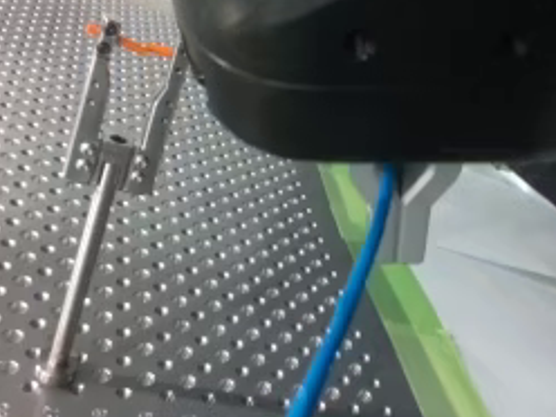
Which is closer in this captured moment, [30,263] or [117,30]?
[117,30]

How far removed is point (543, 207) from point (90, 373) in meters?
0.623

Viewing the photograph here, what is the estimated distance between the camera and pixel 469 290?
52.0 cm

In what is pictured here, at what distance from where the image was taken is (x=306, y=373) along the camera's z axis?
37.5 centimetres

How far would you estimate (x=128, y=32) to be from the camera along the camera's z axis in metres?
0.727

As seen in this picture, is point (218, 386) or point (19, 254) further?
point (19, 254)

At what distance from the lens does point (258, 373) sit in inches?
14.30

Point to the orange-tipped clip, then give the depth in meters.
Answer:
(93, 108), 0.251 meters

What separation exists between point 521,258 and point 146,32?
0.453 metres

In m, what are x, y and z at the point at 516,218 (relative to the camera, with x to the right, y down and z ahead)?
(0.258, 0.011, 0.717)

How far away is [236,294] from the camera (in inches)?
16.25

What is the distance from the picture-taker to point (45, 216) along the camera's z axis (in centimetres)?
41.5

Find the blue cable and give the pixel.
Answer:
(346, 314)

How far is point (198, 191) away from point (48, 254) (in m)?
0.135

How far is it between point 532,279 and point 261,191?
254mm

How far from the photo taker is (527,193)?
0.823 metres

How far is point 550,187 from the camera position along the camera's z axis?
0.837 meters

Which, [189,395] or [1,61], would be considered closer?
[189,395]

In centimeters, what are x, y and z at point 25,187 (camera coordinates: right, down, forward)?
(-15.3, -1.3, 43.5)
